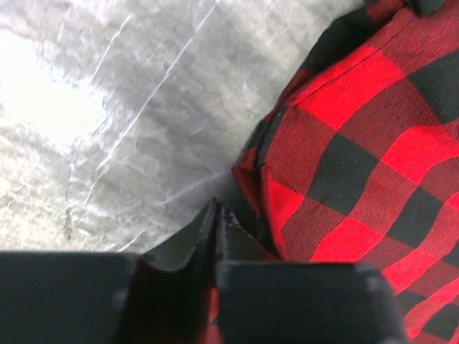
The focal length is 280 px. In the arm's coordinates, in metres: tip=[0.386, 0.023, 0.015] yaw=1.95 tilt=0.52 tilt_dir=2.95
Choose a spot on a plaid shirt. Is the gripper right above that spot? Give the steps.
Plaid shirt: pixel (348, 170)
Spot straight below the gripper: (216, 205)
Gap right in the image ~ 0.076 m
Gap up in the image ~ 0.014 m
Image right, in the arm's axes = (cos(yaw), sin(yaw)) = (cos(1.95), sin(1.95)) = (-0.370, 0.929)
Image up, in the arm's axes = (-sin(yaw), cos(yaw)) = (-0.929, -0.370)
Move = gap right * image right + gap up * image up = 0.076 * (-0.370, 0.929) + 0.014 * (-0.929, -0.370) = (-0.041, 0.065) m
Target = tip + move = (0.386, 0.023) + (-0.041, 0.065) = (0.345, 0.088) m
Distance to move = sqrt((-0.041)**2 + 0.065**2) = 0.077 m
Lined up (within 0.02 m)? 0.077 >= 0.02, so no
